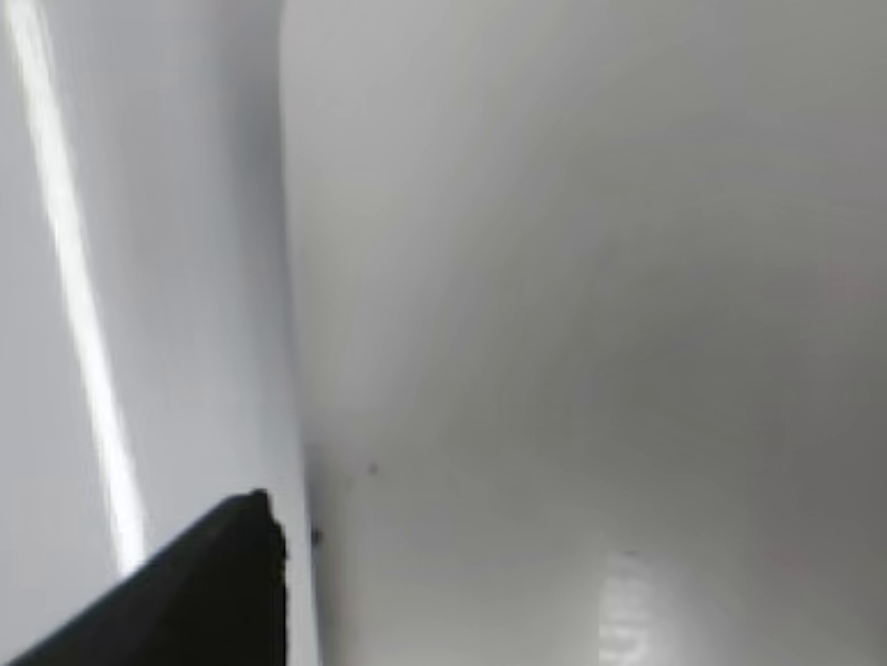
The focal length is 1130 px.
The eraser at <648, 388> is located 3 centimeters from the end effector's fingertips.
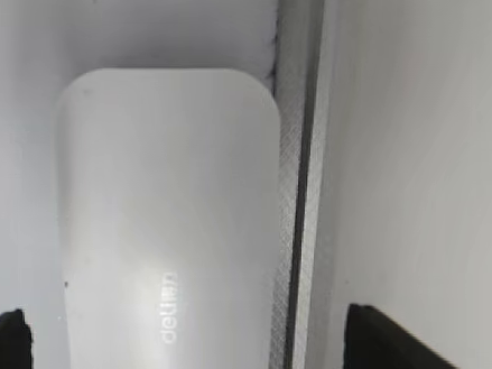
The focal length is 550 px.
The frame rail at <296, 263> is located 9 centimeters from the end effector's fingertips.
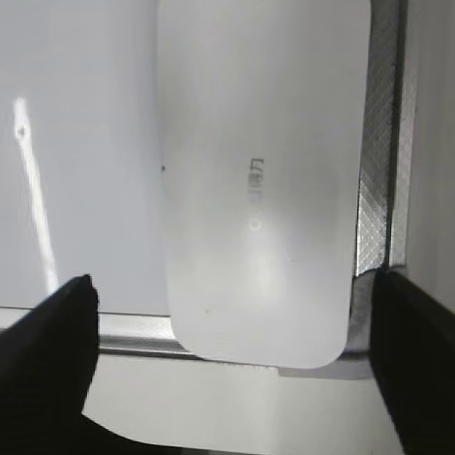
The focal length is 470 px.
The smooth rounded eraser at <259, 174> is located 5 centimeters from the end effector's fingertips.
